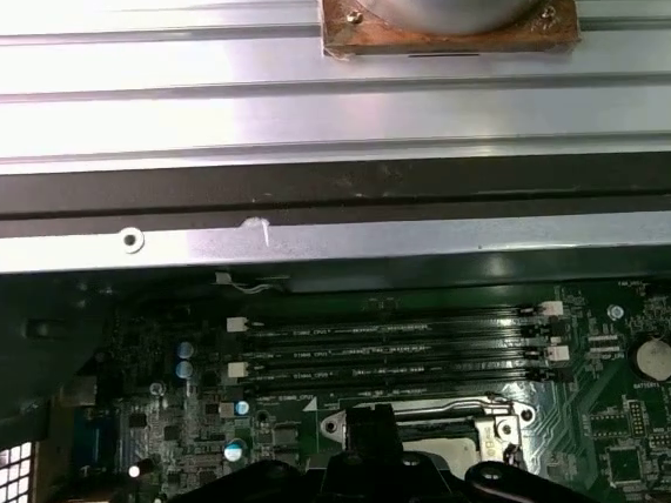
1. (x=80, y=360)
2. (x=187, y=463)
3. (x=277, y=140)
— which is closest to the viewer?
(x=80, y=360)

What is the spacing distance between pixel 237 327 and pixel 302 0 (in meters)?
0.209

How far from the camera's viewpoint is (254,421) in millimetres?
221

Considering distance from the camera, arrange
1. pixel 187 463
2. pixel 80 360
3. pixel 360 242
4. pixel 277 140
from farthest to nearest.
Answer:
pixel 277 140
pixel 187 463
pixel 80 360
pixel 360 242

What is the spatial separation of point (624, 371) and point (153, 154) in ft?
0.909

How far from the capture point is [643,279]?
23.3 centimetres

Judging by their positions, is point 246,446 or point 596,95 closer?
point 246,446

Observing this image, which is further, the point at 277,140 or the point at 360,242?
the point at 277,140

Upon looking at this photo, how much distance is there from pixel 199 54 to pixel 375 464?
0.849ft

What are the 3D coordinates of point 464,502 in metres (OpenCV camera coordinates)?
(0.027, 0.052, 0.096)

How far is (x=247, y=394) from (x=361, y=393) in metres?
0.054

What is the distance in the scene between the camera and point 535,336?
223 millimetres

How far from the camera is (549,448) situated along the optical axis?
0.220m

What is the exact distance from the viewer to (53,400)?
0.195 meters

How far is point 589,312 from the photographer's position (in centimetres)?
23.3

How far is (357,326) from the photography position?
22.9 cm

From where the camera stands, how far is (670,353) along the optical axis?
0.223 metres

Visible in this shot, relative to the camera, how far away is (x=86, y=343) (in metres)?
0.175

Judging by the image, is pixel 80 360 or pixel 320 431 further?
pixel 320 431

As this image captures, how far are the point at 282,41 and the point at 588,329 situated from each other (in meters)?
0.238

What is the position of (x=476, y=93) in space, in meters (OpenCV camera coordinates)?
(0.085, -0.096, 0.278)

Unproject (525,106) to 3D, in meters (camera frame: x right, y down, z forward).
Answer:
(0.115, -0.088, 0.276)

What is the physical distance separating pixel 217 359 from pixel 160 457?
51 mm
